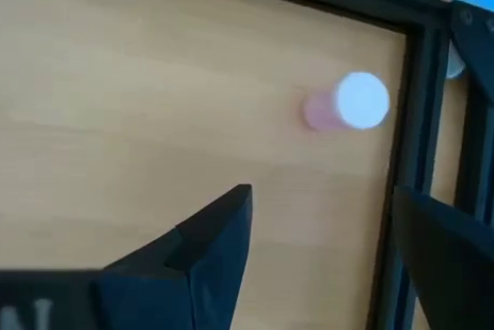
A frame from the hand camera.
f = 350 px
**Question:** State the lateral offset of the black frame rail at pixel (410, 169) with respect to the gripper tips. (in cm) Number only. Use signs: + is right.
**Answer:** 6.8

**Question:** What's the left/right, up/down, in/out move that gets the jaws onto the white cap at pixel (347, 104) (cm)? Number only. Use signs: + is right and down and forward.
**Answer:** [1.7, -1.7, 6.4]

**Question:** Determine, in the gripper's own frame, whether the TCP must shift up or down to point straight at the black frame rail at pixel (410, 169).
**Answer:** down

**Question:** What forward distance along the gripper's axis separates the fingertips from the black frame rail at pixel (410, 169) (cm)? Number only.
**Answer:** 11.1

